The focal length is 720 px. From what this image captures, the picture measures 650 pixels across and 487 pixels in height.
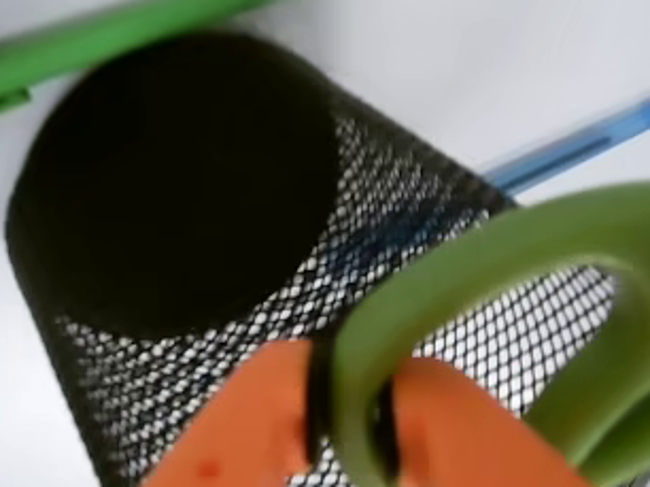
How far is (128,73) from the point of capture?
6.22 inches

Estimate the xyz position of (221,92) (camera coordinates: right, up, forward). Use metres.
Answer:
(-0.023, 0.033, 0.159)

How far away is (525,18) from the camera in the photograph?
21.1 cm

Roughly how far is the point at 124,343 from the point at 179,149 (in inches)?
1.60

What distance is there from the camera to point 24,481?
20.0cm

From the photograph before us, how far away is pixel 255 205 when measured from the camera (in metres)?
0.152

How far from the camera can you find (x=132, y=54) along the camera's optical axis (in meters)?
0.158

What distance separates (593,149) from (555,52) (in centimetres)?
4.7

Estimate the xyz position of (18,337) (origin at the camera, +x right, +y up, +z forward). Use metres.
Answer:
(-0.072, -0.021, 0.180)

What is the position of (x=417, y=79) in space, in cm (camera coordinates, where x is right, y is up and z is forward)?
(2.6, 4.7, 20.2)

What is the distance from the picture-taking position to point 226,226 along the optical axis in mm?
151

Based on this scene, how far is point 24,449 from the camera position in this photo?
195 millimetres

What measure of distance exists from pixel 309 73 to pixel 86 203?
0.057m

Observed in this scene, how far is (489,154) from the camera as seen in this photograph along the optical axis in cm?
23.4

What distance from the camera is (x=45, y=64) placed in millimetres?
145
